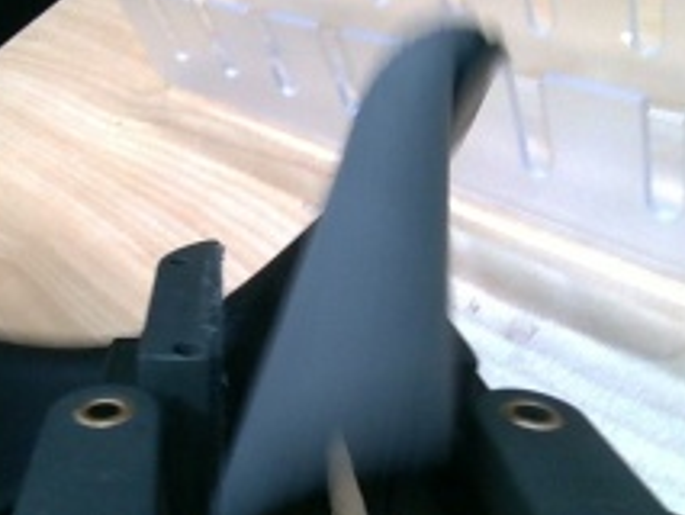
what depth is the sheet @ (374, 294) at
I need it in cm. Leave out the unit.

8

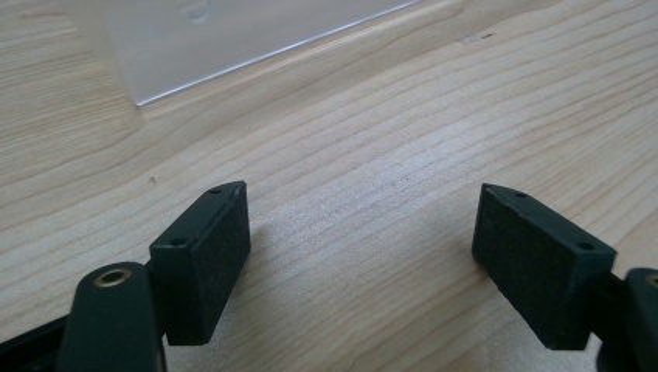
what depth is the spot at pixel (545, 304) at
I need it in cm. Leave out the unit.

8

